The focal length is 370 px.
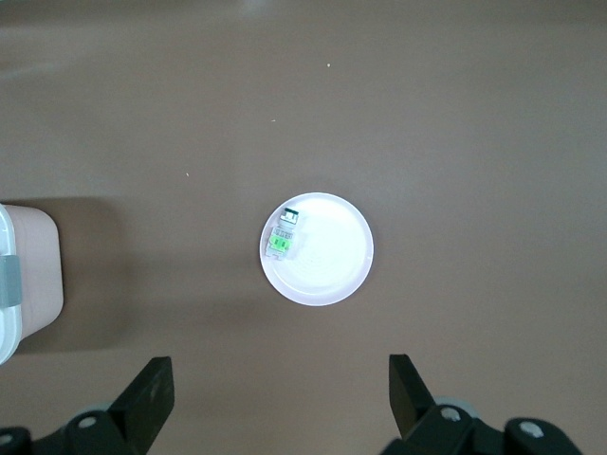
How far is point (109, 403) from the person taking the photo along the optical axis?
0.618 metres

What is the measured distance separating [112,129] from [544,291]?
0.776 m

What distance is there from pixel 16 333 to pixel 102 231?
19.4 centimetres

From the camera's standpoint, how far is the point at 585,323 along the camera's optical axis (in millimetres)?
624

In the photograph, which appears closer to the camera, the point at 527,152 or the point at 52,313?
the point at 52,313

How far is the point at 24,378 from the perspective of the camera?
0.615 metres

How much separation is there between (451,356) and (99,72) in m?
0.758

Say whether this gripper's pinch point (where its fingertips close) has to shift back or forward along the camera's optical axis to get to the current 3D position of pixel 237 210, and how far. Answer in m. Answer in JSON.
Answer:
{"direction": "forward", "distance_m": 0.446}

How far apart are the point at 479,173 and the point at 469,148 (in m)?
0.046

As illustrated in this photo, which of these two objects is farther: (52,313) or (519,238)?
(519,238)

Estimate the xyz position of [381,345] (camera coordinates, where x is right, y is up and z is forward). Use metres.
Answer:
(0.129, -0.198, 0.621)

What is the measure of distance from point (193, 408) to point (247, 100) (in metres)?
0.525

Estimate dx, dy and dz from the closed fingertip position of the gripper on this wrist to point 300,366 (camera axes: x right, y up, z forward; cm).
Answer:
(0.1, -17.3, 45.7)

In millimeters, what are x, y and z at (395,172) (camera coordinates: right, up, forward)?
(150, 93, 610)

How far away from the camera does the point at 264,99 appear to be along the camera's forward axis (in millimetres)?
603

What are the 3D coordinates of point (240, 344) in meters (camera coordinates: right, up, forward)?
(-0.110, -0.195, 0.618)

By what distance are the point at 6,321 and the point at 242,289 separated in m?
0.314

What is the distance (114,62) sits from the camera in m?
0.597

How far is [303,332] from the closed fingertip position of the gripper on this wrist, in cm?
46.9

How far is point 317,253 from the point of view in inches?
24.02

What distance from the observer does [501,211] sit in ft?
2.017

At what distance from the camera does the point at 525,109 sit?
609mm

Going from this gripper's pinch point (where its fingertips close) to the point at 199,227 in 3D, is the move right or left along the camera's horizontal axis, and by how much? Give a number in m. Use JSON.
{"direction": "left", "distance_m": 0.165}

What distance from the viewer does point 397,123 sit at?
1.993 feet
